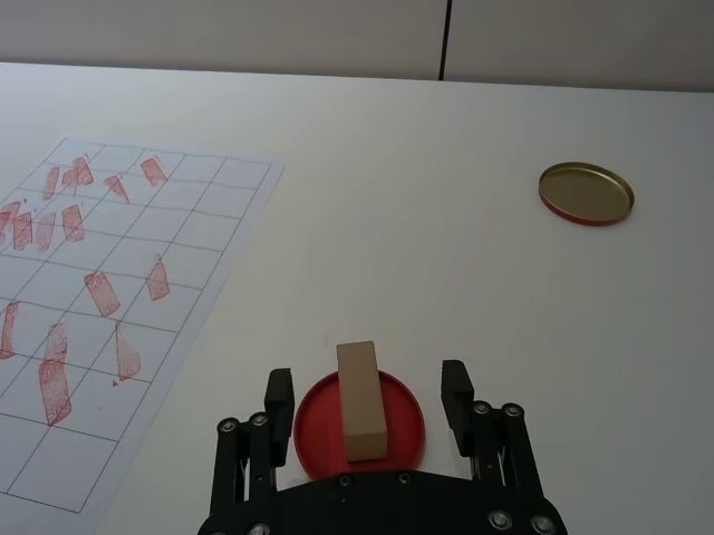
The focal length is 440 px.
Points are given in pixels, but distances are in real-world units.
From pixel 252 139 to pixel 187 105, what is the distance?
8.8 cm

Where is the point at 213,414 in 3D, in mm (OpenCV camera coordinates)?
(-76, 78, 233)

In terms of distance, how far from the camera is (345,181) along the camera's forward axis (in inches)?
13.26

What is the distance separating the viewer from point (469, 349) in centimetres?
25.1

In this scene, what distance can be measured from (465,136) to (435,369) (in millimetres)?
210

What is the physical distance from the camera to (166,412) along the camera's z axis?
234mm

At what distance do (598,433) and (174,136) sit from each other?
0.376 metres

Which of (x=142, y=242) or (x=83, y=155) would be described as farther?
(x=83, y=155)

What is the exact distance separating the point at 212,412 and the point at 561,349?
0.644ft

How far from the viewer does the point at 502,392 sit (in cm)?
23.4

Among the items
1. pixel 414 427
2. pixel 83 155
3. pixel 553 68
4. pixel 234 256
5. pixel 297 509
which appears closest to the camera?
pixel 297 509

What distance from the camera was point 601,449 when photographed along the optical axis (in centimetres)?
21.4

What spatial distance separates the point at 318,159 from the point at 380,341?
0.168m

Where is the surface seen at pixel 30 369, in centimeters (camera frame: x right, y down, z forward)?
(-18.9, 5.9, 25.2)

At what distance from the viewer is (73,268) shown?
29.6 centimetres

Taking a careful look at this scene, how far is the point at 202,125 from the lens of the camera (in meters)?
0.386

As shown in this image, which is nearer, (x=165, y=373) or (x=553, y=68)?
(x=165, y=373)

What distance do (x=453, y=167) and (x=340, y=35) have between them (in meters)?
0.178

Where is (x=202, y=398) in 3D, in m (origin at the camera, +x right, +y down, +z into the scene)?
(-0.084, 0.071, 0.238)

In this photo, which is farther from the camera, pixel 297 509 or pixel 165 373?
pixel 165 373

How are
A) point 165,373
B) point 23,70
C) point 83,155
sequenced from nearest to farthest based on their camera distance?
point 165,373 → point 83,155 → point 23,70

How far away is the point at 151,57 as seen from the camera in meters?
0.450

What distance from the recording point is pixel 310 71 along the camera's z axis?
17.31 inches
